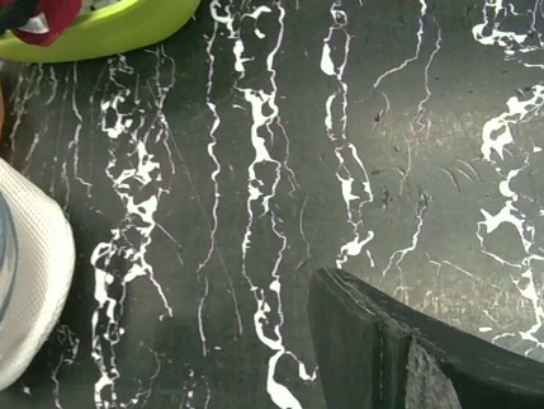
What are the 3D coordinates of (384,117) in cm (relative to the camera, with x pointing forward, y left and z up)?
(38.2, -7.2, 5.7)

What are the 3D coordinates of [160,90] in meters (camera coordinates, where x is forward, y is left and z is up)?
(0.452, 0.094, 0.095)

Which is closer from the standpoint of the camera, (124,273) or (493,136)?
(493,136)

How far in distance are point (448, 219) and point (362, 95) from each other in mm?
103

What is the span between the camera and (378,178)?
37.1 cm

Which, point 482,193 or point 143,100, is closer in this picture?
point 482,193

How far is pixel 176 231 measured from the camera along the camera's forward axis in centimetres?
40.7

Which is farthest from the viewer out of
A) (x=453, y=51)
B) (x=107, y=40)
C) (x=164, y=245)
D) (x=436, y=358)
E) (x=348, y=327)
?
(x=107, y=40)

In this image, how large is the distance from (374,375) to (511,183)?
0.27 meters

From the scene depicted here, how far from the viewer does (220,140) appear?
16.51 inches

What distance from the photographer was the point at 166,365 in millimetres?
377

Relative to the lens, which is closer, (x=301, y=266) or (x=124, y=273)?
(x=301, y=266)

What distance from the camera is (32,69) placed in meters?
0.52

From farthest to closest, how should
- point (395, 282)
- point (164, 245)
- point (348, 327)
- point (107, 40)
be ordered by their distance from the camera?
point (107, 40) > point (164, 245) > point (395, 282) > point (348, 327)

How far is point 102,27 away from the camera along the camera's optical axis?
1.343 feet

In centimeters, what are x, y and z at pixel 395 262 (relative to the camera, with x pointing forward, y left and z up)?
(35.1, -7.3, -3.5)

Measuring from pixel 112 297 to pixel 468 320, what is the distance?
9.58 inches

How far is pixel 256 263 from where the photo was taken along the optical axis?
0.38m

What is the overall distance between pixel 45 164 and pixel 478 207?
1.145 feet

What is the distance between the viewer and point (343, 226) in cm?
36.9

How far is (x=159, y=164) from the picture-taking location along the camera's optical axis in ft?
1.41

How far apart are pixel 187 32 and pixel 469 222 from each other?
270 millimetres

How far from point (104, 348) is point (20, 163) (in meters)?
0.20
